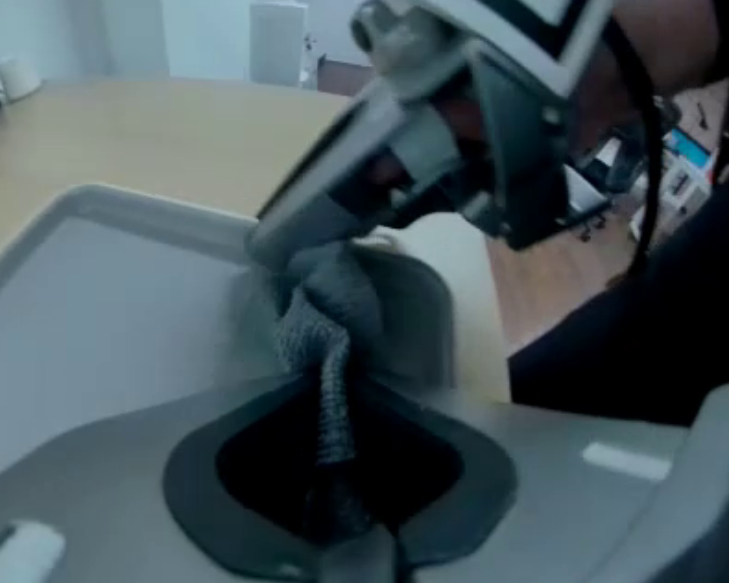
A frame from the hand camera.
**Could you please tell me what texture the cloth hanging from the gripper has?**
A ribbed, knitted-looking texture

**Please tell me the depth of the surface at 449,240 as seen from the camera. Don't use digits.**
Two hundred seven millimetres.

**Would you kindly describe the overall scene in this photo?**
A gripper is holding a bunched piece of knitted fabric above a shallow tray on a light wooden table. A second mechanical device reaches in from the top right, with its end close to the top of the fabric. Beyond the table there is a pale wall on the left, and a wooden floor with various items on the right.

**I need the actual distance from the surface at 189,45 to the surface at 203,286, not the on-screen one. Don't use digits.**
One thousand twenty-seven millimetres.

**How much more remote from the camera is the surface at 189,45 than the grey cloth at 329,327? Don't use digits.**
Four hundred forty-nine millimetres.

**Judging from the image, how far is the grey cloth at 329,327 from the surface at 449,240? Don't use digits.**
One hundred twenty-eight millimetres.

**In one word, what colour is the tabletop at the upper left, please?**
Beige

